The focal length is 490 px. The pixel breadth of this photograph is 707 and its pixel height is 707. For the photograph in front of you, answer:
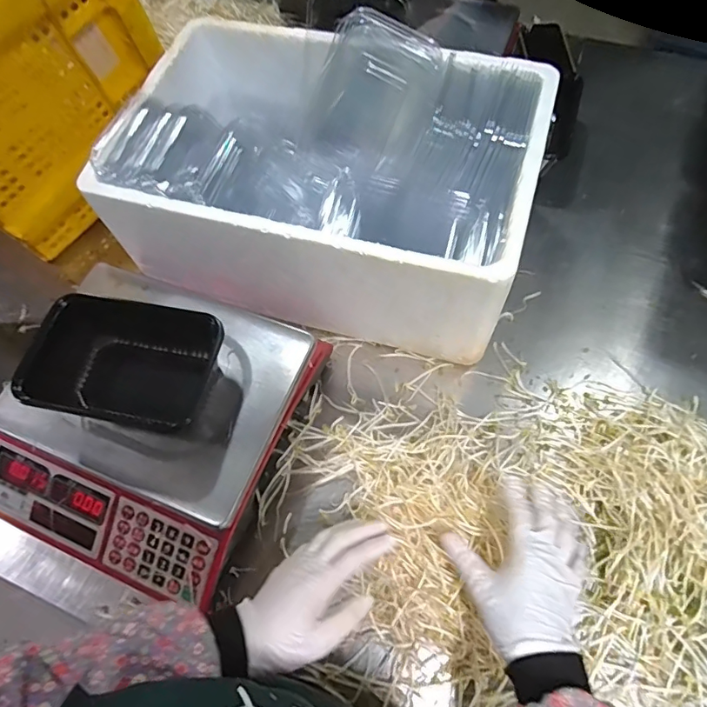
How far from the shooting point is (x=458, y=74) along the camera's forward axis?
1.813 ft

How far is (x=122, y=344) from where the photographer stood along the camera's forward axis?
21.60 inches

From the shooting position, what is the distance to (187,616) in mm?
388

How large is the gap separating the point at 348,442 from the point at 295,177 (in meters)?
0.347

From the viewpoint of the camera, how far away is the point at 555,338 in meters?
0.644

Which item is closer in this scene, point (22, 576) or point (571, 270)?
point (22, 576)

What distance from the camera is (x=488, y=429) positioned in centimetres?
58.7

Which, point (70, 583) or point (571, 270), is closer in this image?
point (70, 583)

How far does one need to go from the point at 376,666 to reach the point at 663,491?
354mm

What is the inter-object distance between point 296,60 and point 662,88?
610 mm

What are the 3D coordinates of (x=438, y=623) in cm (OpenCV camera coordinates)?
(8.5, 26.9, 49.0)

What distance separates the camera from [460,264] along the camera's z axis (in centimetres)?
46.8

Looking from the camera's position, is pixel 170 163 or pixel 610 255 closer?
pixel 170 163

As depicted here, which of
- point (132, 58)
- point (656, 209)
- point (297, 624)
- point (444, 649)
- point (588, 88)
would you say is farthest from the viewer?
point (588, 88)

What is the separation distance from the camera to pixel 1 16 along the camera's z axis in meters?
0.514

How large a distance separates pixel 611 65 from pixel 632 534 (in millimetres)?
755

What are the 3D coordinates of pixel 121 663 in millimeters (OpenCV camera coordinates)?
(-163, 218, 347)

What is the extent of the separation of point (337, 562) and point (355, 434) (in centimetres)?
18.4

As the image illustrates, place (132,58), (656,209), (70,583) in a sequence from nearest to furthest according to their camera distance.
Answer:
(70,583) < (132,58) < (656,209)

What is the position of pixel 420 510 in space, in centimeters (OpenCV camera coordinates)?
(7.2, 16.9, 53.2)

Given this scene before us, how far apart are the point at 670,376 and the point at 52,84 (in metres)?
0.834

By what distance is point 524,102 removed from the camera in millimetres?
541

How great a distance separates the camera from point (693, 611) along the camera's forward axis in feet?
1.609
